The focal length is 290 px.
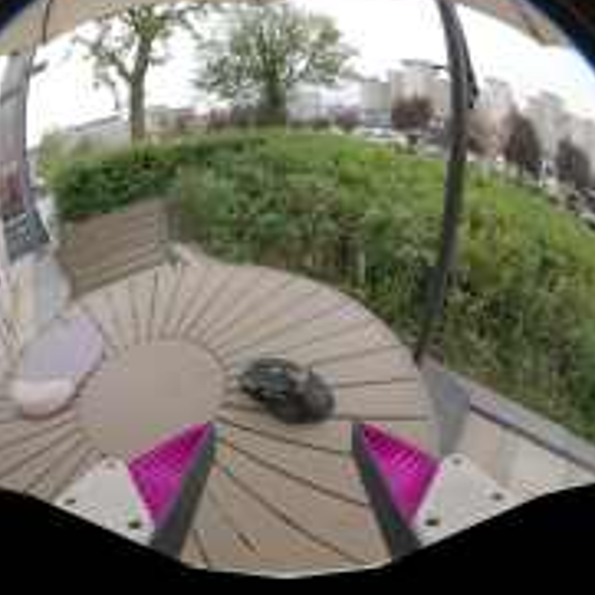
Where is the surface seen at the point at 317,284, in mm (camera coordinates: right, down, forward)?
(43, -29, 630)

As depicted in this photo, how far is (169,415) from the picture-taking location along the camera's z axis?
1.104 feet

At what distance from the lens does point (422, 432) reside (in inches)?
12.54

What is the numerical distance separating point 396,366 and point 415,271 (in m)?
1.213

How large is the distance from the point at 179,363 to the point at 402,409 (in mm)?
343

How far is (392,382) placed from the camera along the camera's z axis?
395 millimetres

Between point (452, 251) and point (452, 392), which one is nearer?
point (452, 251)

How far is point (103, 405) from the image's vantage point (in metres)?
0.333

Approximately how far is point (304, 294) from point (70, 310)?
0.571 meters

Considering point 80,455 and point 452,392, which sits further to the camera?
point 452,392

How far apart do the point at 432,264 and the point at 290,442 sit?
1.320 metres

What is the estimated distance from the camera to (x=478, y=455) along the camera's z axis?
988 millimetres

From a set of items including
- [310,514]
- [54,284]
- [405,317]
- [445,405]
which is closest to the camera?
[310,514]

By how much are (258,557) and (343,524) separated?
3.75 inches

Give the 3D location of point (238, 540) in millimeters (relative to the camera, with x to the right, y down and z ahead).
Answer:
(-57, 242, 204)

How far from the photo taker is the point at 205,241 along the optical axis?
8.821 ft

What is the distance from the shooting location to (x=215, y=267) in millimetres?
698

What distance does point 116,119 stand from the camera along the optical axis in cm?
367.0

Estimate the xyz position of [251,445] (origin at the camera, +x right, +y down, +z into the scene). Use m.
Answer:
(-0.054, 0.176, 0.308)

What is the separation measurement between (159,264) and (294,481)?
1076 millimetres

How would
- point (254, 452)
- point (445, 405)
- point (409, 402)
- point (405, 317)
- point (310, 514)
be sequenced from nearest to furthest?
point (310, 514) → point (254, 452) → point (409, 402) → point (445, 405) → point (405, 317)

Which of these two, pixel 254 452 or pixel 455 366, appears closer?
pixel 254 452

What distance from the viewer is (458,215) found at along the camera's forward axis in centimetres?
68.0
